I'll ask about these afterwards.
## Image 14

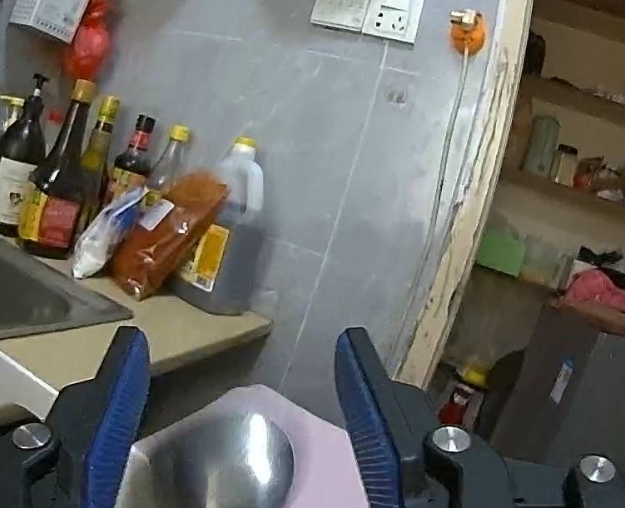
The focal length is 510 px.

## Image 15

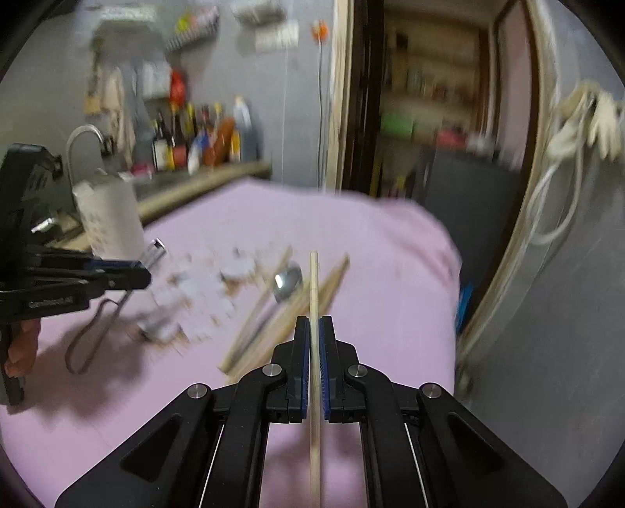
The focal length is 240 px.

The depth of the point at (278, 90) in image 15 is 26.9 inches.
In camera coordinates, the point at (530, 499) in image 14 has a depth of 2.8 inches.
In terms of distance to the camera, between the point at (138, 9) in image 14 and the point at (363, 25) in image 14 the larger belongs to the point at (138, 9) in image 14.
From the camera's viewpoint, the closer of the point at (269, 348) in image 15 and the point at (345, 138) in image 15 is the point at (269, 348) in image 15.
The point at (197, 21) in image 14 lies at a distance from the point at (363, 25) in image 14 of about 12.0 inches.
